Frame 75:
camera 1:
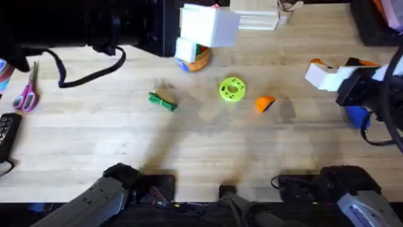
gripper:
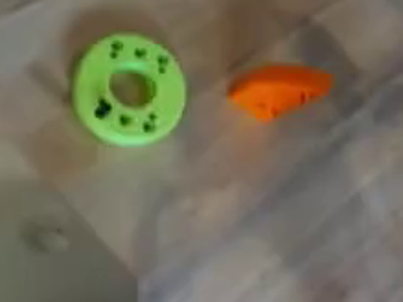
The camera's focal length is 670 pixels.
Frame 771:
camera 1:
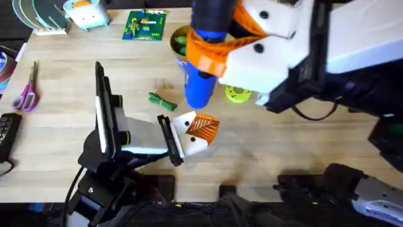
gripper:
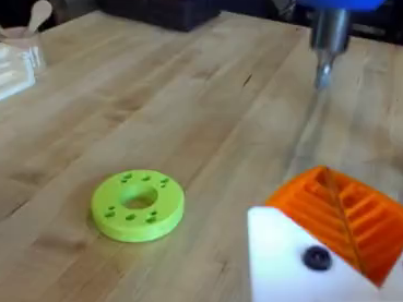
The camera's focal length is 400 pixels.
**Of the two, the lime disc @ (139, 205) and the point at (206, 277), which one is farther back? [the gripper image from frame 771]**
The lime disc @ (139, 205).

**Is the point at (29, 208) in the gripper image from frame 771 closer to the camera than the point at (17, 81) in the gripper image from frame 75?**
Yes.

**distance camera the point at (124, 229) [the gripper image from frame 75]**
50.0 cm.

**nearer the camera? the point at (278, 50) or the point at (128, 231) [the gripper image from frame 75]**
The point at (128, 231).

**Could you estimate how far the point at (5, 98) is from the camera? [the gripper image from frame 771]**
59.0 cm.

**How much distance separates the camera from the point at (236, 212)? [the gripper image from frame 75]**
54.1 cm.

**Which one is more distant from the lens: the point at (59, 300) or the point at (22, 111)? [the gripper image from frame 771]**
The point at (22, 111).

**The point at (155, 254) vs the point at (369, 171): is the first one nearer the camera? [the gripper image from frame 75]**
Yes.

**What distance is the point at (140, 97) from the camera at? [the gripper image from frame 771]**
61.1 cm.

